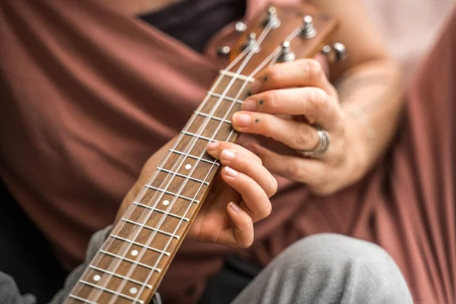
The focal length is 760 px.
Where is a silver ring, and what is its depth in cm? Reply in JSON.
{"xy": [319, 146], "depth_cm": 52.9}
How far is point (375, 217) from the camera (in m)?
0.598
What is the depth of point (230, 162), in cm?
46.2
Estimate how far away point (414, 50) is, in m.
0.784
